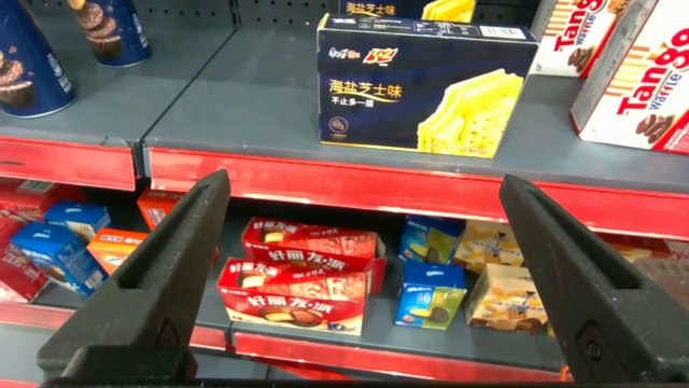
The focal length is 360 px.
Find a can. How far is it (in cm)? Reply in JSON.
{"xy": [106, 16], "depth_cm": 34.9}
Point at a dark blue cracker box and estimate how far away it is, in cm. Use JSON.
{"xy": [422, 79], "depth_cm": 24.0}
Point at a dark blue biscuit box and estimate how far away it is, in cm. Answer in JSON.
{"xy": [434, 283], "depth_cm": 46.7}
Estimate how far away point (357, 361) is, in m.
0.54
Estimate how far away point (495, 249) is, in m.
0.55
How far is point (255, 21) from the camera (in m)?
0.45
